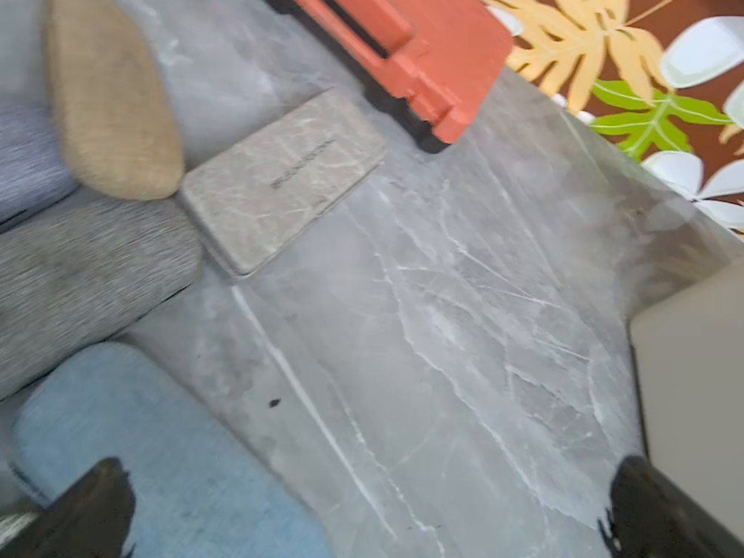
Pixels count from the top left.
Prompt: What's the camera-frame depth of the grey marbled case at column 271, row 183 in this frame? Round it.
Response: 12 in

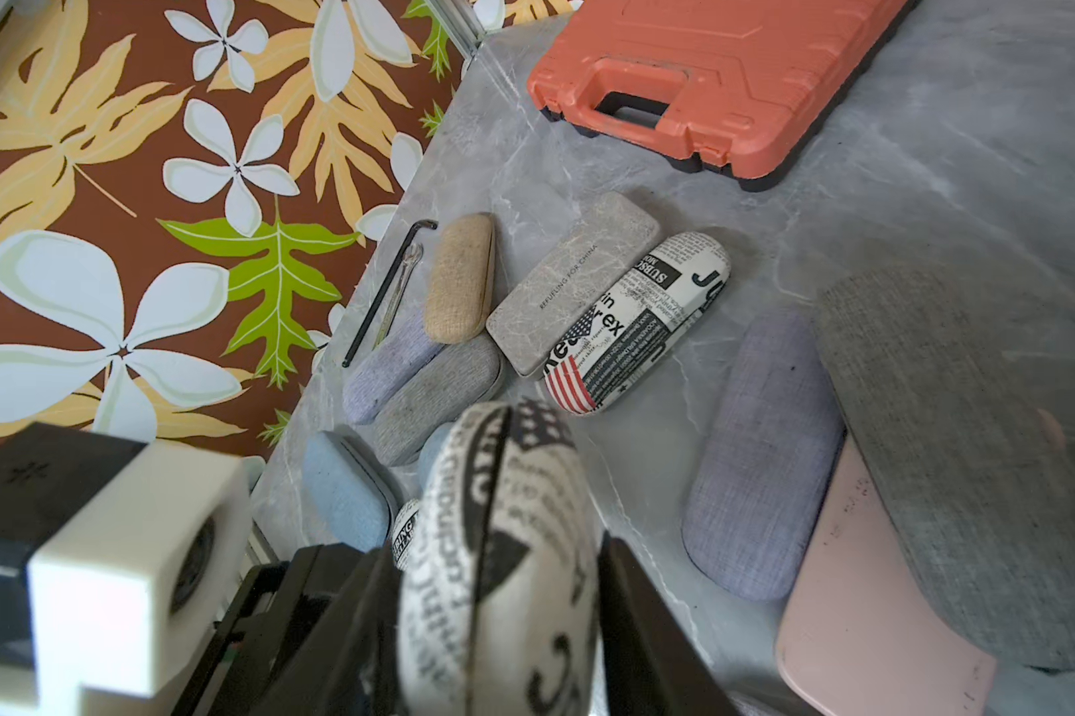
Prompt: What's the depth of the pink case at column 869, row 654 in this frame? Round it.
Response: 8 in

